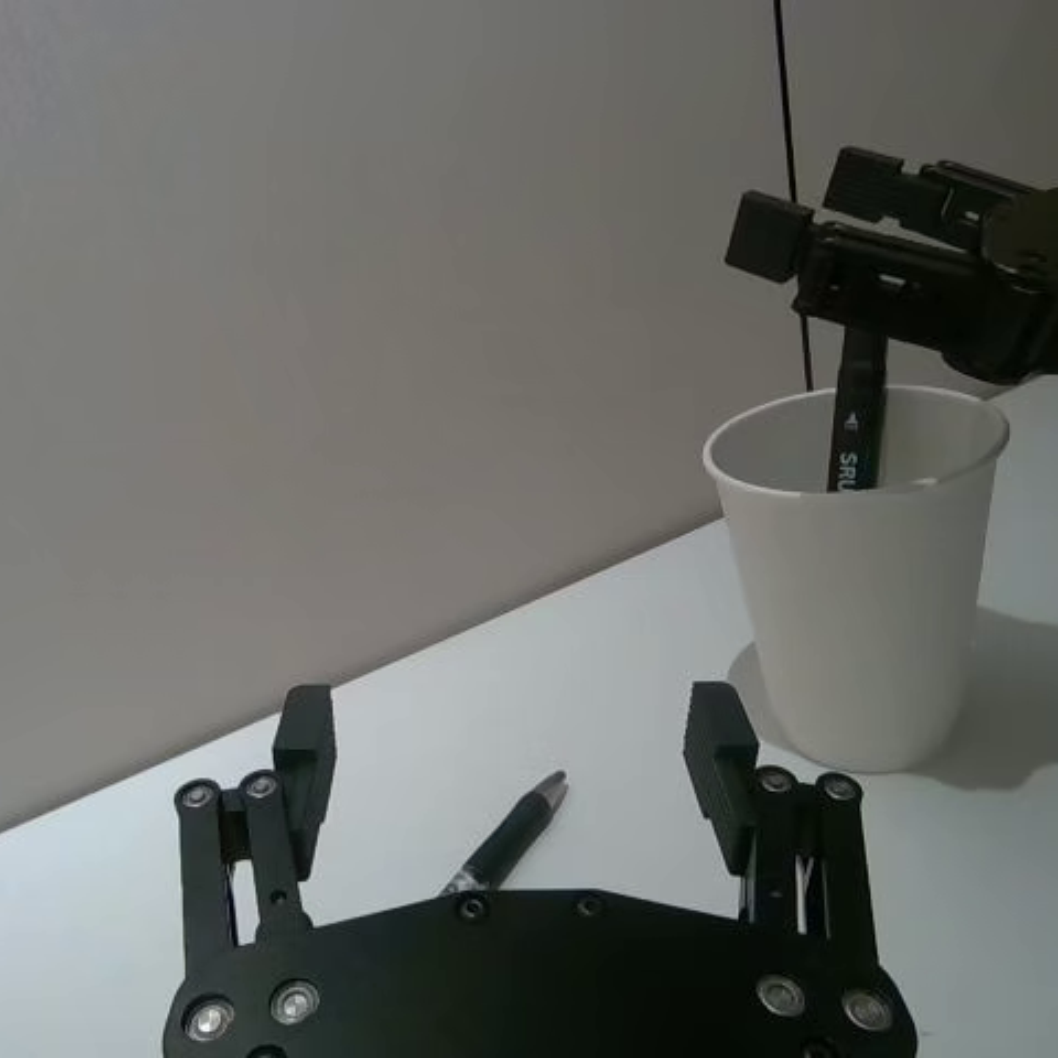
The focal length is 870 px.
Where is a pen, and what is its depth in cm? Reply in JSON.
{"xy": [490, 865], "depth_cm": 28.7}
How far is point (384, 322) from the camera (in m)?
0.381
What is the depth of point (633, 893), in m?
0.274
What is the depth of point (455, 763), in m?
0.351
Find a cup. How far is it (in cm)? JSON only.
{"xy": [858, 578], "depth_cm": 25.2}
